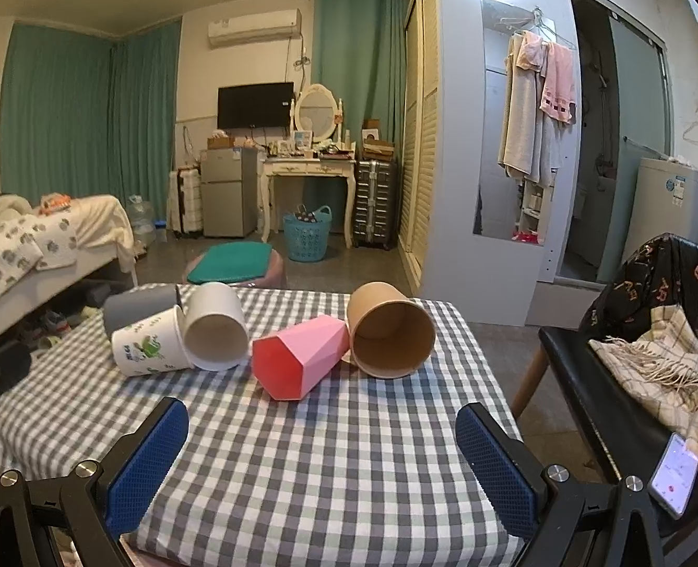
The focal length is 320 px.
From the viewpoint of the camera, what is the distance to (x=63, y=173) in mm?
2129

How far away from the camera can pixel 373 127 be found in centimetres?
261.8

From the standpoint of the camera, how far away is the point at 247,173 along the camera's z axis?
103.88 inches

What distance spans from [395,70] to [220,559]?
3.119 m

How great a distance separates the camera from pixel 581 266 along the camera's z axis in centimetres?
182.0

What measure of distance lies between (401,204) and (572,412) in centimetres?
237.8

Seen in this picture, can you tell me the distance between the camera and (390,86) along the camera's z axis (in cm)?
247.3

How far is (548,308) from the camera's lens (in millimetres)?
1504

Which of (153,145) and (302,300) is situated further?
(153,145)

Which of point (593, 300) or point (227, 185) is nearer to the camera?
point (593, 300)

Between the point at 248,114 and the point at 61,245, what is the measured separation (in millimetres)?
2155

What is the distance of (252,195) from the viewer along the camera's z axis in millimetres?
2789

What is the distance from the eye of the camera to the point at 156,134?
110.21 inches

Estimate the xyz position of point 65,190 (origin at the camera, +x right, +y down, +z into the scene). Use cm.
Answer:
(-281.4, -103.2, 220.5)

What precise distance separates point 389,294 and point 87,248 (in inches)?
63.86

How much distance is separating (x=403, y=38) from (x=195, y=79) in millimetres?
2062

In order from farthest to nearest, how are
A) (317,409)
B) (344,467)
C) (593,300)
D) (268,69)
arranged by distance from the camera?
(268,69) > (593,300) > (317,409) > (344,467)

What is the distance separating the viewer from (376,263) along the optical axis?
90.94 inches

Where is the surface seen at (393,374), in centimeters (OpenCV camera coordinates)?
(4.8, 9.5, 32.9)

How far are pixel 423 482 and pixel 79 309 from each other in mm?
1852

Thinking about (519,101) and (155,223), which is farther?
(155,223)

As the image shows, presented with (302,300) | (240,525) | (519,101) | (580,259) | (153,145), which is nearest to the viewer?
(240,525)

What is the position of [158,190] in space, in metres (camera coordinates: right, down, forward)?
(-2.070, -1.079, 3.016)
